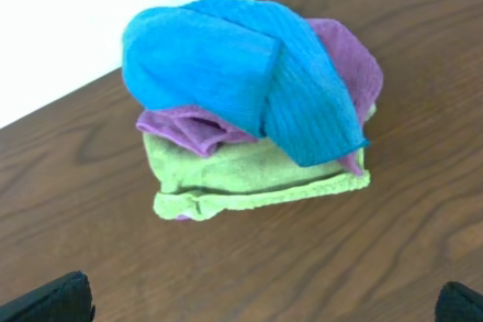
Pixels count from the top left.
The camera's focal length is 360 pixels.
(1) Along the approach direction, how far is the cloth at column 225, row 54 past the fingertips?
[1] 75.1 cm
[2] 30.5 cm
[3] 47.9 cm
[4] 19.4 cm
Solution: [4] 19.4 cm
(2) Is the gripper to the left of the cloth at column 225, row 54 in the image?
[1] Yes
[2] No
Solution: [2] No
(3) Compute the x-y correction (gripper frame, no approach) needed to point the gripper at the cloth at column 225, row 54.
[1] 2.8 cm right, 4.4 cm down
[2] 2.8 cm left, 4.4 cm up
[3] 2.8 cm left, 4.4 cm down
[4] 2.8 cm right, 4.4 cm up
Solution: [2] 2.8 cm left, 4.4 cm up
